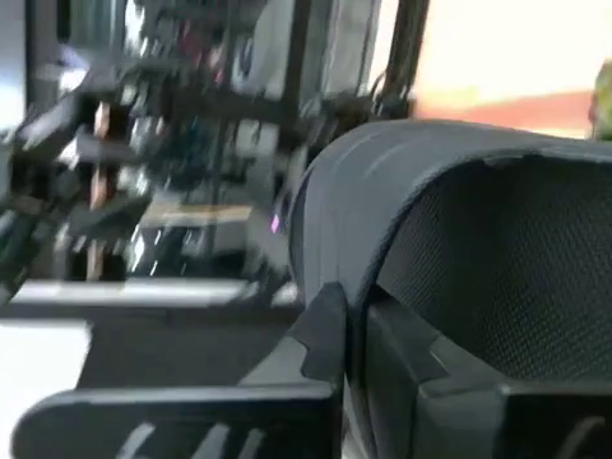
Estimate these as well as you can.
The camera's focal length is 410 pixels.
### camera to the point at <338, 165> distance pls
5.2 inches

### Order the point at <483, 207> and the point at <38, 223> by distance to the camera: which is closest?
the point at <483, 207>

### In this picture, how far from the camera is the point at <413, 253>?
6.2 inches

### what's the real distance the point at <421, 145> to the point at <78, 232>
14.5 inches

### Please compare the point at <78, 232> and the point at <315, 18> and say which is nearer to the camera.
the point at <78, 232>

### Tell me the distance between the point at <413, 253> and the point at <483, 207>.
1.2 inches

